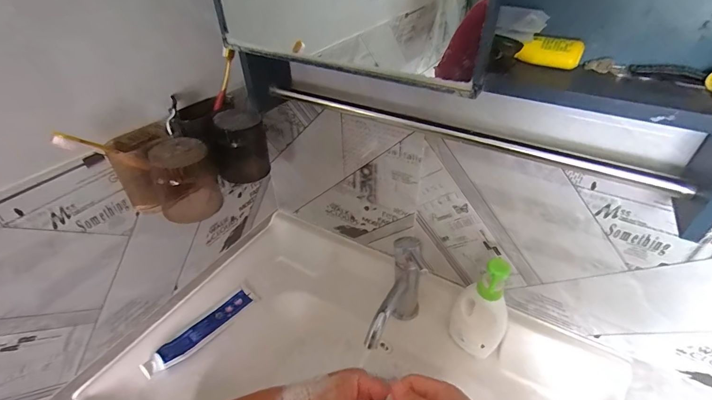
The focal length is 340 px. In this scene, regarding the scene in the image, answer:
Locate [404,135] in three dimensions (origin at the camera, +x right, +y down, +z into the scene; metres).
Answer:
(0.073, -0.098, 0.519)

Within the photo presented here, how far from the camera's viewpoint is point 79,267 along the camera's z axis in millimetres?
462

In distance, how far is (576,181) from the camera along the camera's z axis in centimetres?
42.1

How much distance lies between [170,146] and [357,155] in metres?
0.28

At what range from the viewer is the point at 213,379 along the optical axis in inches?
22.89

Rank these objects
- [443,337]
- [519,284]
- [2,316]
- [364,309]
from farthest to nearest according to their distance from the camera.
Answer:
[364,309]
[443,337]
[519,284]
[2,316]

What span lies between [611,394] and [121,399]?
750mm

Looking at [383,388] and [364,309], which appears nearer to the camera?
[383,388]

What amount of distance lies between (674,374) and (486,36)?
56.9cm

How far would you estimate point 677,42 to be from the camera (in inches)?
11.78

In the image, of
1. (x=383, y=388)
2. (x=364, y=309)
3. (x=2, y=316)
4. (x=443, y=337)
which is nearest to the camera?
(x=383, y=388)

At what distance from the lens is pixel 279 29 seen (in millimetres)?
838

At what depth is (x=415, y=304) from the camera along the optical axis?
0.64 m

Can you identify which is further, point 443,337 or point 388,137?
point 443,337

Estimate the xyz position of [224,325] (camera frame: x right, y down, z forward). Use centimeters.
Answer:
(-24.4, 23.3, 63.3)

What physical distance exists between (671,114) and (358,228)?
510 millimetres

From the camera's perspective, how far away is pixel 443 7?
130.3 centimetres

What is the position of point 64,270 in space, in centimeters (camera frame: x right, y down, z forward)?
(-38.0, 9.2, 44.7)

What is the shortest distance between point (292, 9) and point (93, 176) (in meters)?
0.58

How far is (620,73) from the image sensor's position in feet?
1.07

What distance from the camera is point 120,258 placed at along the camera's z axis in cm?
51.0

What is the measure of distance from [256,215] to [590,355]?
2.188 ft

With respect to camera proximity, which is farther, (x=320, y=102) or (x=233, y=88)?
(x=233, y=88)
